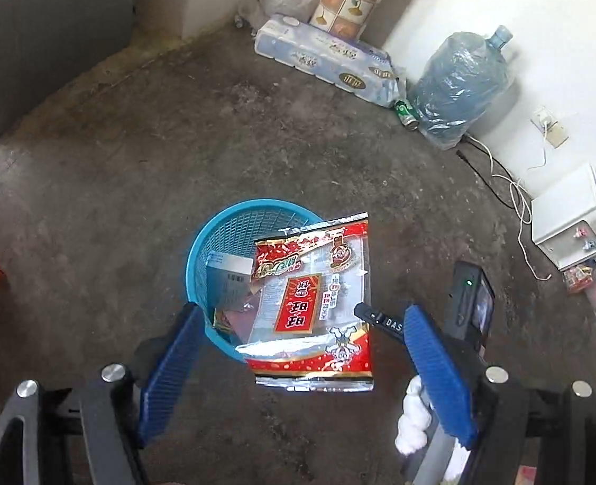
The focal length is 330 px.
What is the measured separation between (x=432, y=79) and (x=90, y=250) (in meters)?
1.099

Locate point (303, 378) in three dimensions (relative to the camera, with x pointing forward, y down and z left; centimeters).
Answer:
(35.3, 15.8, -0.6)

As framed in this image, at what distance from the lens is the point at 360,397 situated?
647mm

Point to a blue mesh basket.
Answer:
[216, 235]

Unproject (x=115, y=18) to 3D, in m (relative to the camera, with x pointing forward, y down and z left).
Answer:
(0.644, -0.621, 0.519)

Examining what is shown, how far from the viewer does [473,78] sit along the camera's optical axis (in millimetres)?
799

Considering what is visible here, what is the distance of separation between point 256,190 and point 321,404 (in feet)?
1.641

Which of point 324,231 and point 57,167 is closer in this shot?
point 324,231

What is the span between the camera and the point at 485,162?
44.75 inches

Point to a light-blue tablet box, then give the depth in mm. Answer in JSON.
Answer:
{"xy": [226, 276], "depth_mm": 464}

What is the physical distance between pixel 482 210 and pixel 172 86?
1.080m

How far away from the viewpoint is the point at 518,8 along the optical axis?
2.253 ft

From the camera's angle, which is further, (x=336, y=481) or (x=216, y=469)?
(x=336, y=481)

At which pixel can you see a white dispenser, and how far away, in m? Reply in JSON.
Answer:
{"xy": [570, 222], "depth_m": 0.903}

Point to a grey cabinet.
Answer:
(40, 25)

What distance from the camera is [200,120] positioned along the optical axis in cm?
77.3

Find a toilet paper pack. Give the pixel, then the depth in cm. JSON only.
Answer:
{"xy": [327, 59], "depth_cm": 90.9}

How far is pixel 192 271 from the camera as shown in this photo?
42.2cm

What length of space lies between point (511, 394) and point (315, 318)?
0.325 metres

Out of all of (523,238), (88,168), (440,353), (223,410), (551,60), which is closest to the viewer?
(440,353)

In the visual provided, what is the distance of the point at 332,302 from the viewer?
386 millimetres

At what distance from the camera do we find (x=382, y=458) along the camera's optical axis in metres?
0.603
